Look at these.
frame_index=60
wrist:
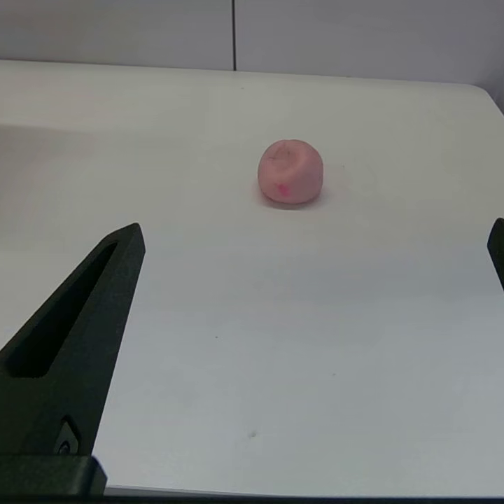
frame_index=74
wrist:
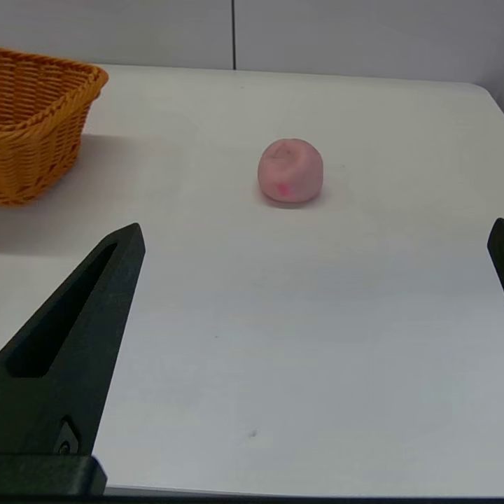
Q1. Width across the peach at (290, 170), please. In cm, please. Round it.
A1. 6 centimetres

